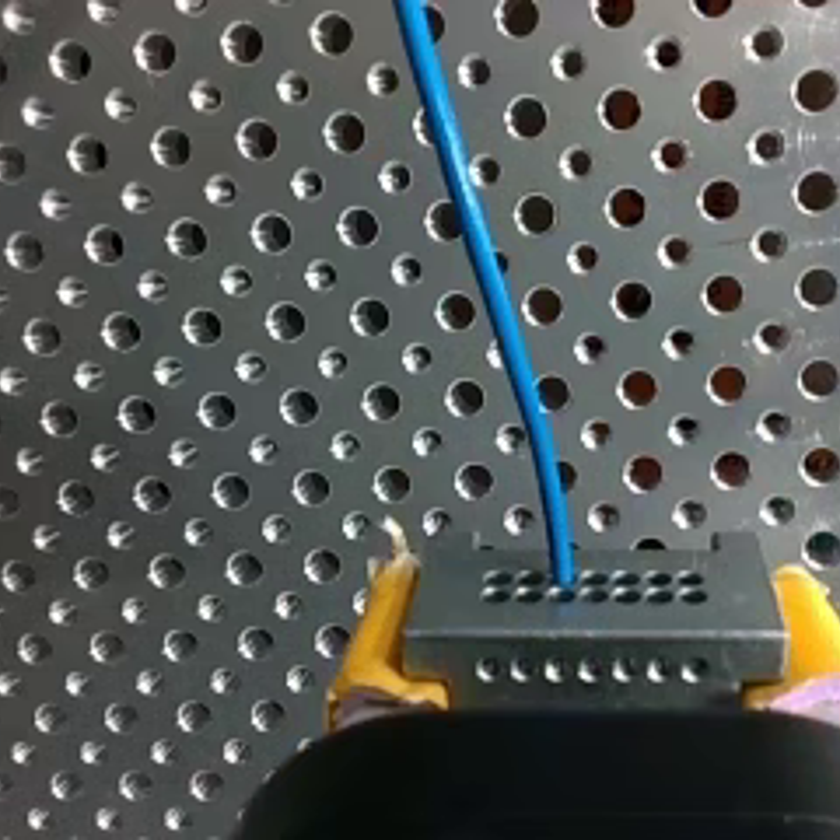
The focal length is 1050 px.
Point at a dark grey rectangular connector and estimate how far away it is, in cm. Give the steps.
Location: (659, 635)
Edge pixels: (411, 621), (778, 621)
Size in pixels = 778 − 411 = 367 px
Real size ≈ 4.0 cm
Depth = focal length × real size / size in pixels = 1050 × 4.0 / 367 = 11.4 cm
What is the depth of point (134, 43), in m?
0.23
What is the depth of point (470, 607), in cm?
11.7
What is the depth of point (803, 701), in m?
0.11
